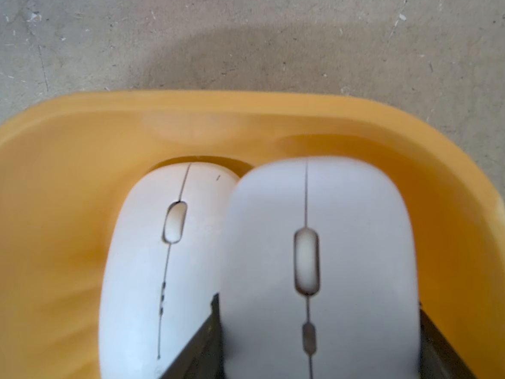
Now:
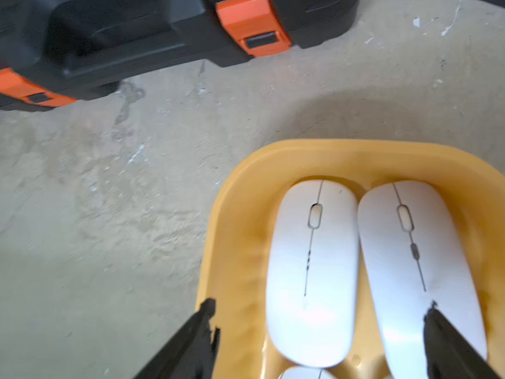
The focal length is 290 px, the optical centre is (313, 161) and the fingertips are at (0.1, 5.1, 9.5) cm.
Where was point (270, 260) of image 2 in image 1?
[102, 298]
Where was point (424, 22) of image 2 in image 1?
out of view
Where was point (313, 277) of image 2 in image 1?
[170, 327]
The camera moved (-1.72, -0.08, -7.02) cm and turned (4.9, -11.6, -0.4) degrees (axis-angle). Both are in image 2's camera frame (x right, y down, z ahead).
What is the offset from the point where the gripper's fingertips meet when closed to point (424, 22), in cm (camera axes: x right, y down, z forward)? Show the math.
Same point in image 1: out of view, so can't triangulate
Estimated depth ~ 21.8 cm
Right of the camera ~ 8.4 cm
Down from the camera ~ -9.8 cm
Offset = (right, down, depth) - fingertips = (8.4, -9.8, 21.8) - (0.1, 5.1, 9.5) = (8.3, -14.9, 12.3) cm
Is that point where the fingertips would close? no
